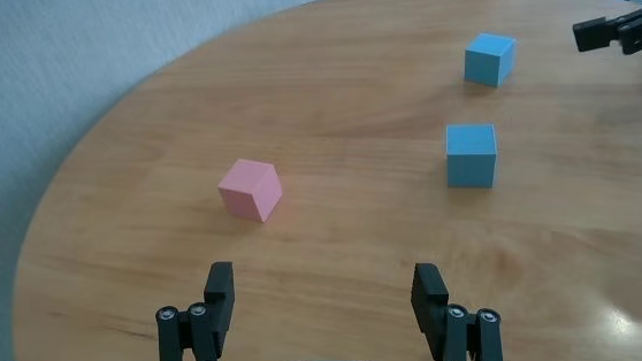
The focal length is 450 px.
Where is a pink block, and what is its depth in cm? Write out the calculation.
Pixel: (251, 190)
Edge pixels: (219, 181), (281, 197)
Size in the image = sqrt((281 - 219)^2 + (197 - 181)^2) = 64 px
Physical size: about 4.6 cm
Distance from the camera = focal length * physical size / size in the image = 450 * 4.6 / 64 = 32.3 cm
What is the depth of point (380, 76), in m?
0.429
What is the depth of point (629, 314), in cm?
22.2
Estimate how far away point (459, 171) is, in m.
0.301
